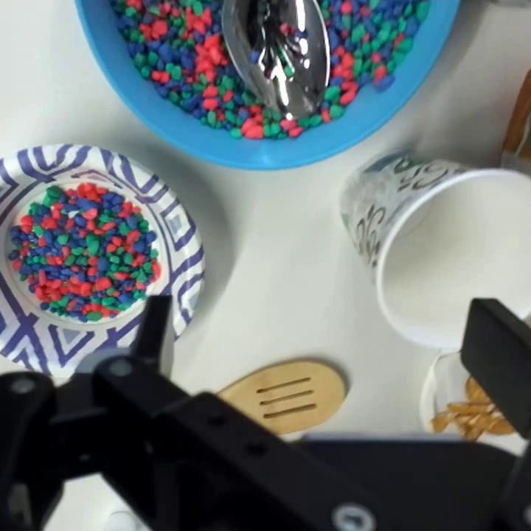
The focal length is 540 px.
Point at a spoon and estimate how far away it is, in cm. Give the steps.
Position in the image: (273, 28)
Edge pixels: (231, 59), (329, 59)
Apparent size = 329 - 231 = 98 px
Real size ≈ 4.9 cm
Distance from the camera = focal length * real size / apparent size = 540 * 4.9 / 98 = 27.0 cm
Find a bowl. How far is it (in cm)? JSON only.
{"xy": [43, 340], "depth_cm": 35.7}
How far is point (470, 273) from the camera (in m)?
0.286
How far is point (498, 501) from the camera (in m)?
0.074
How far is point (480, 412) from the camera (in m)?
0.413
